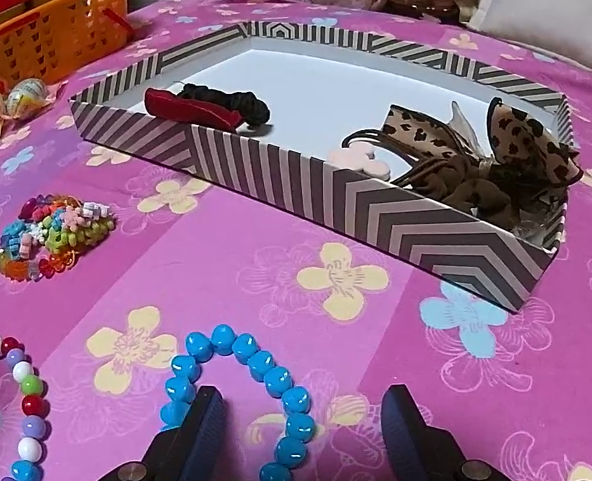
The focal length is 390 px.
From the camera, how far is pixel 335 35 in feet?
1.126

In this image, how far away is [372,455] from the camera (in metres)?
0.107

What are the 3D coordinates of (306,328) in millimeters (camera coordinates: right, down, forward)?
(4, 33, 143)

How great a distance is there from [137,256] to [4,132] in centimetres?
31.8

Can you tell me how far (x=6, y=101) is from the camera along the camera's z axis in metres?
0.334

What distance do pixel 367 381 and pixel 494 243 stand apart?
6.8cm

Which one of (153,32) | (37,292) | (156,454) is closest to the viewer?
(156,454)

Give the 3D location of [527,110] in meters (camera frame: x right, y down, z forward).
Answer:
(0.191, -0.116, 0.275)

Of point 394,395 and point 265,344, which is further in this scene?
point 265,344

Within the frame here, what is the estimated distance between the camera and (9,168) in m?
0.266

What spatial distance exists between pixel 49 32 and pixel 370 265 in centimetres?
52.0

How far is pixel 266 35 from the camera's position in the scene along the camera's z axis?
384 millimetres

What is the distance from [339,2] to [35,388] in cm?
86.0

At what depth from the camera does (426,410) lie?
4.62 inches

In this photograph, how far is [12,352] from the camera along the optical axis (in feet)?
0.427

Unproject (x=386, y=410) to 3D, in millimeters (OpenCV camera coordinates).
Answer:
(27, 49, 104)

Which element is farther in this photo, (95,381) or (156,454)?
(95,381)

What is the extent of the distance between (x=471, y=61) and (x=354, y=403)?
0.295 metres

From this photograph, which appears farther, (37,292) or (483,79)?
(483,79)

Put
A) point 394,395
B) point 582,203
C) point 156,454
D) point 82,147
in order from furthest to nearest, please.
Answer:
point 82,147
point 582,203
point 394,395
point 156,454

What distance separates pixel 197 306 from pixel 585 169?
289mm

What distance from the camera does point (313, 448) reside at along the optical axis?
0.109 m

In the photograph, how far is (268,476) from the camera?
9.9 centimetres
